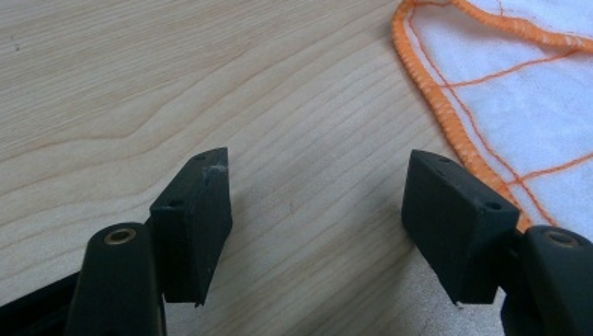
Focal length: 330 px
Query: Find out if the spot at pixel <201, 130> is farther than 4in from the camera
Result: yes
Query: Find out if the spot at pixel <231, 5> is farther than 10in from the camera
Result: no
Query: Find out if the spot at pixel <435, 300> is farther than 5in from the camera
Result: no
Query: Find out if the spot at pixel <119, 76> is farther than 2in from the camera
Result: yes
